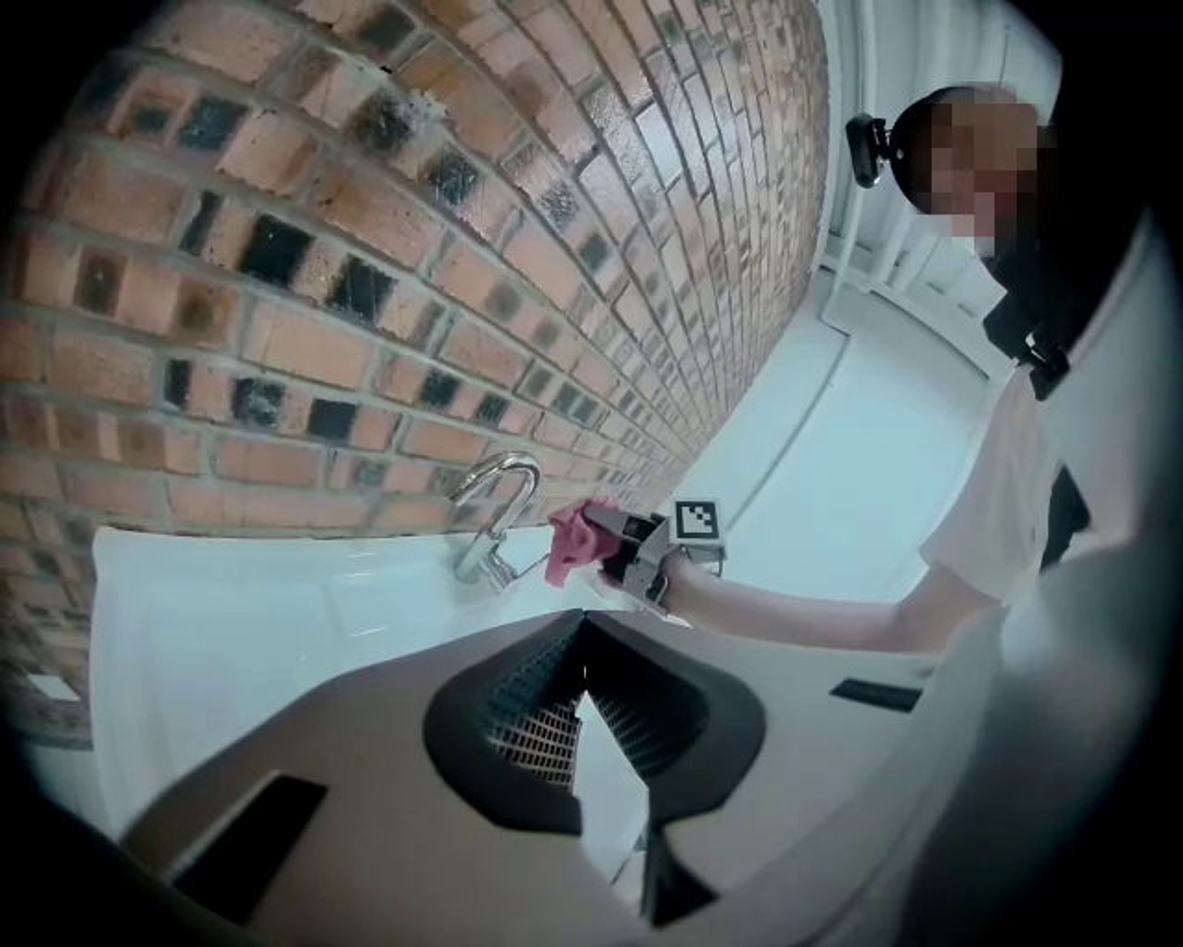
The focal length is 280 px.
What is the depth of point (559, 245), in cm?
26.4
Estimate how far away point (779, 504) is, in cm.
132.4
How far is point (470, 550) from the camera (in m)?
0.423
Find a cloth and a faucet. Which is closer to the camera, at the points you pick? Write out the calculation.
Cloth: pixel (577, 544), depth ≈ 37.5 cm
Faucet: pixel (477, 561), depth ≈ 42.1 cm
Depths: 37.5 < 42.1
Closer: cloth
